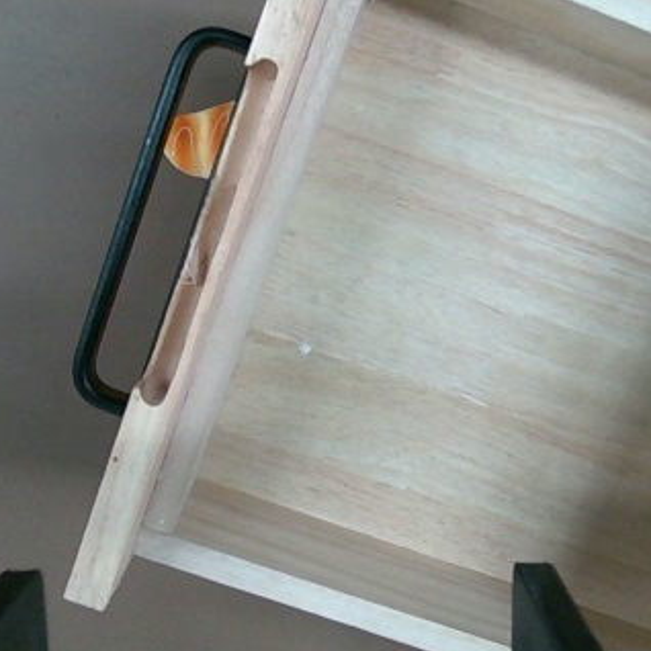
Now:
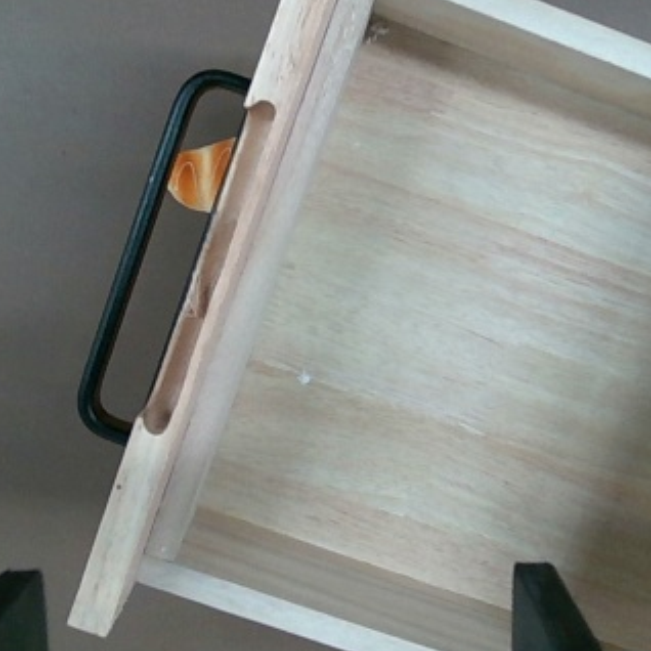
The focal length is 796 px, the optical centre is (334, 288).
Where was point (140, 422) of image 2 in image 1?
[136, 393]
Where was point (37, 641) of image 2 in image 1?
on the gripper
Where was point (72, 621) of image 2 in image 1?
[69, 594]
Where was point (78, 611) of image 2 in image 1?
[75, 584]
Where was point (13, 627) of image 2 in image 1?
on the gripper
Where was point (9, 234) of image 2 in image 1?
[2, 200]
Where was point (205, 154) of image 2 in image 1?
[203, 118]
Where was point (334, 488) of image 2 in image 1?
[335, 459]
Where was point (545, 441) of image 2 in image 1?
[550, 413]
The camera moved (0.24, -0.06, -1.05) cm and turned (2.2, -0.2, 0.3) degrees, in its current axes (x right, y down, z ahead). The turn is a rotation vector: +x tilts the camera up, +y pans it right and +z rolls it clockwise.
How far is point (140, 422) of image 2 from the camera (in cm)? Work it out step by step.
Same point in image 1: (136, 393)
Lens distortion: small
Without the rotation = (136, 393) rotated by (-2.2, 0.2, -0.3) degrees = (138, 425)
Shift in y = 425 - 422 = 3 px, too small to triangulate
Depth ≈ 30.7 cm
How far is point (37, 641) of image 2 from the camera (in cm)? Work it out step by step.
Same point in image 1: it moves with the camera, so can't triangulate
Depth ≈ 14.3 cm
